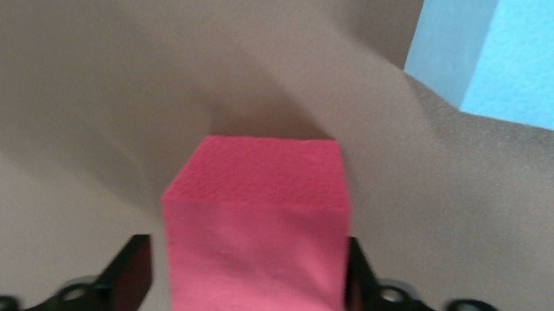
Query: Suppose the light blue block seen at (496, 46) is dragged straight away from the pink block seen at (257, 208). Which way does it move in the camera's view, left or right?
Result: Right.
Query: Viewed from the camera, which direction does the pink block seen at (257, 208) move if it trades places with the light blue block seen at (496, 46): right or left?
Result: Right.
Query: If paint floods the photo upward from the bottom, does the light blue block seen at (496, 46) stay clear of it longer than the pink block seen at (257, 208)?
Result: Yes.
